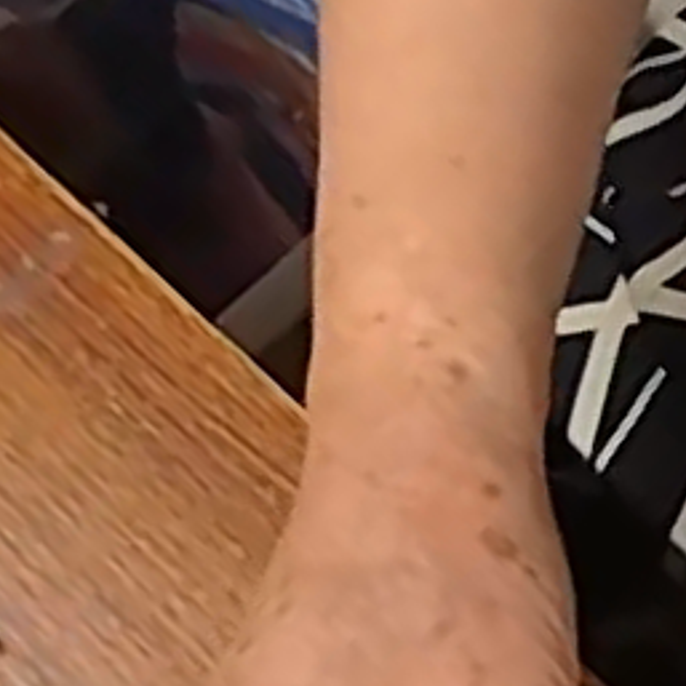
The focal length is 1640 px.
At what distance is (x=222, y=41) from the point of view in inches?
36.75

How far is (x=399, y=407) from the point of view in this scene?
304 millimetres

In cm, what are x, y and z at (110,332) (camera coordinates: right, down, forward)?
(-5.8, -0.2, 42.2)

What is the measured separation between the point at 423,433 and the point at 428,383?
0.44 inches

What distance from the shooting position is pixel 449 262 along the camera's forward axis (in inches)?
12.34

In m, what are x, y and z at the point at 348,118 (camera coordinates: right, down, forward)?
(0.001, -0.045, 0.337)

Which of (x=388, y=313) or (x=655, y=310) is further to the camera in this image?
(x=655, y=310)

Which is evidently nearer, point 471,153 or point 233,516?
point 471,153

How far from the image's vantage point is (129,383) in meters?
0.416

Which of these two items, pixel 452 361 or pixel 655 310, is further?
pixel 655 310

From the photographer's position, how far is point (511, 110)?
328 mm

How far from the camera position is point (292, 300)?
63.5 centimetres

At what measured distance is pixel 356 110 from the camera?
335mm

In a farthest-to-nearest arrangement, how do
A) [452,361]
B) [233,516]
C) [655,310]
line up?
[655,310]
[233,516]
[452,361]

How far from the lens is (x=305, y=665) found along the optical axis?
11.03 inches

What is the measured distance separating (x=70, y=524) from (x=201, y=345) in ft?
0.179

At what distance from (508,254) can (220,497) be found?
0.116 meters

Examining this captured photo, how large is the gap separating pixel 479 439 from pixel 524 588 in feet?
0.096

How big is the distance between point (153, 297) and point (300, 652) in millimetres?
160

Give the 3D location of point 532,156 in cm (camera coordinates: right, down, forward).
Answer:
(3.8, -3.7, 32.8)

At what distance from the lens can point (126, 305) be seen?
1.390ft

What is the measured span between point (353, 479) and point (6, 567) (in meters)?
0.140

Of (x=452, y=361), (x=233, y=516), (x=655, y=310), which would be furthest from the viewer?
(x=655, y=310)
